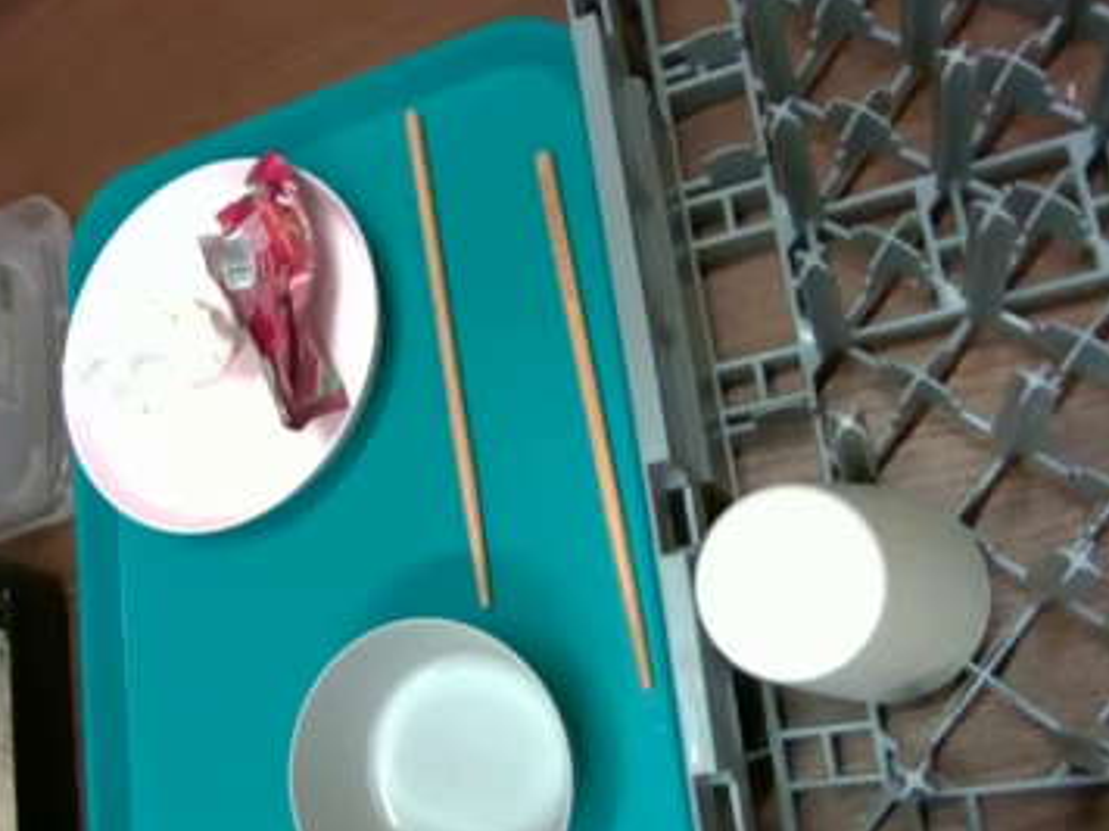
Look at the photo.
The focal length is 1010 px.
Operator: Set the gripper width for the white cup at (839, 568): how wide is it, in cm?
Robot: About 5.9cm
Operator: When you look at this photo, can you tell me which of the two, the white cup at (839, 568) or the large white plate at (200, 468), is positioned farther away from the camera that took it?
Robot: The large white plate
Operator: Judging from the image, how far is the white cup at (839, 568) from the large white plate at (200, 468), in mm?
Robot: About 330mm
